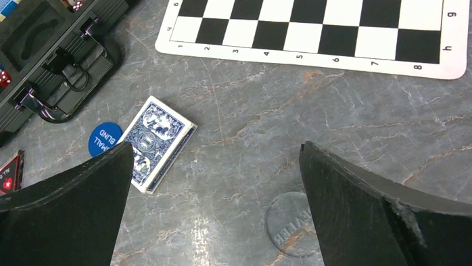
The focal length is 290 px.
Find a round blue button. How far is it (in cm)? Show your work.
Position in the image: (103, 138)
Endpoints: (88, 146), (120, 127)
Size in pixels = sqrt((120 - 88)^2 + (146 - 127)^2) = 37 px
Actual size: about 4.8 cm
Depth = focal length * actual size / size in pixels = 290 * 4.8 / 37 = 37.6 cm
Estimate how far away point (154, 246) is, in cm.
30.2
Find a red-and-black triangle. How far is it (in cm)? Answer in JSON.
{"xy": [7, 175], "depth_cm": 38.4}
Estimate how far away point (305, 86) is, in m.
0.306
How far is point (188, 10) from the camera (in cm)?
38.5
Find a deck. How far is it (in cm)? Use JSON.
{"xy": [157, 143], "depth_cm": 31.7}
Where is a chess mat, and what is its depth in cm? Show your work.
Position in the image: (319, 11)
Endpoints: (169, 2), (468, 15)
Size in pixels = sqrt((468 - 169)^2 + (15 - 2)^2) = 299 px
Actual size: about 33.4 cm
Depth = focal length * actual size / size in pixels = 290 * 33.4 / 299 = 32.4 cm
